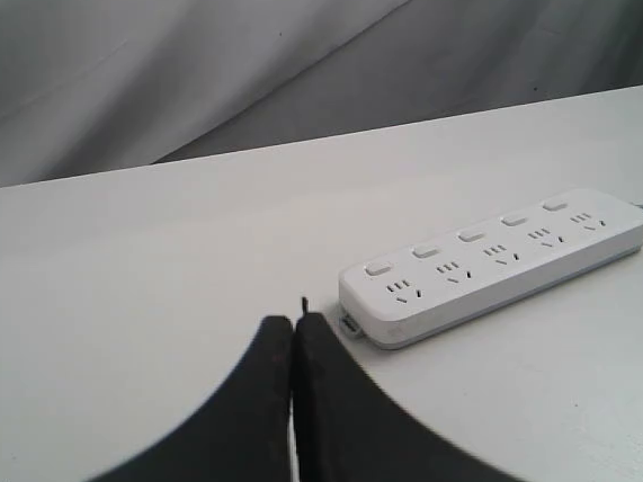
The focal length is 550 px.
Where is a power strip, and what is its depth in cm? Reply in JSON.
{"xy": [493, 264], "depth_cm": 38.9}
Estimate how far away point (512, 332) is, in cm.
37.5
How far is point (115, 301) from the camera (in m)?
0.447
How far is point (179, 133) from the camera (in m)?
0.976
